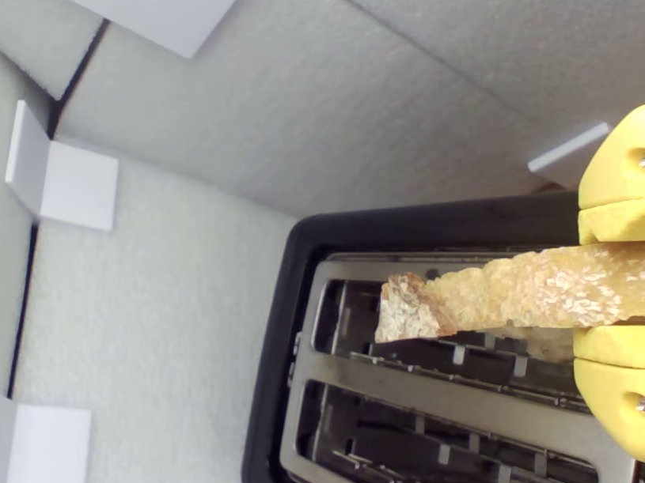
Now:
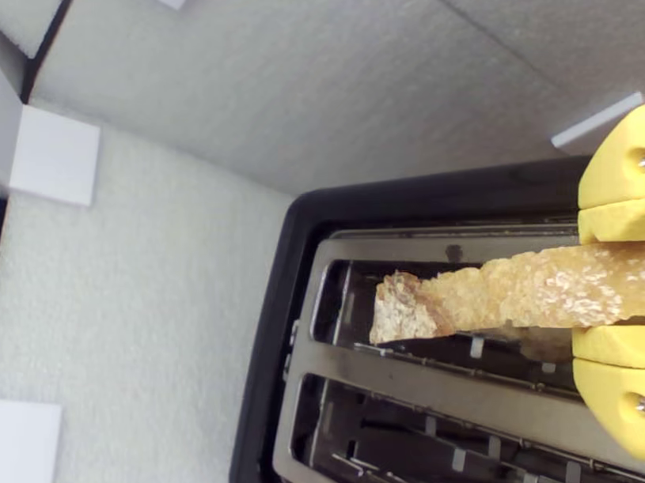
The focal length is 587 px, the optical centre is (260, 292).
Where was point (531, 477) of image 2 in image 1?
[505, 467]
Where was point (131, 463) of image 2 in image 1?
[153, 462]
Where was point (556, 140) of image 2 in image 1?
[532, 165]
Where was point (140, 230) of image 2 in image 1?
[156, 251]
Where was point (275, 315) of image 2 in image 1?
[279, 327]
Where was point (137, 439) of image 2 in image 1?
[157, 440]
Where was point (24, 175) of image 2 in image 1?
[53, 205]
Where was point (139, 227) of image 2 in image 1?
[156, 248]
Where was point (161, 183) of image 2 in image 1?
[174, 207]
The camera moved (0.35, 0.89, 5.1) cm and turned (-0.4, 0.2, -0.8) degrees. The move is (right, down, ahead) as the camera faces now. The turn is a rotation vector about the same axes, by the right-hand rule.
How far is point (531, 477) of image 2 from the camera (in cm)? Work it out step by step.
In image 1: (505, 467)
Lens distortion: small
With the camera's turn undone = (505, 467) rotated by (0.4, -0.2, 0.8) degrees = (500, 466)
Disparity in x = 500 − 531 = -31 px
Pixels from centre = 500 − 260 = 240 px
Depth = (focal length × move right − pixels from centre × move ahead) / disparity = (587 × 0.35 − 240 × 5.1) / (-31) = (205.45 − 1224) / (-31) = -1018.55 / (-31) = 32.9 cm
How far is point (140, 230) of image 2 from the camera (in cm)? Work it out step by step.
In image 1: (156, 251)
Lens distortion: small
With the camera's turn undone = (156, 251) rotated by (0.4, -0.2, 0.8) degrees = (154, 245)
Disparity in y = 245 − 230 = 15 px
Pixels from centre = 245 − 292 = -47 px
Depth = (focal length × move down − pixels from centre × move ahead) / disparity = (587 × 0.89 − (-47) × 5.1) / 15 = (522.43 − (-239.7)) / 15 = 762.13 / 15 = 50.8 cm
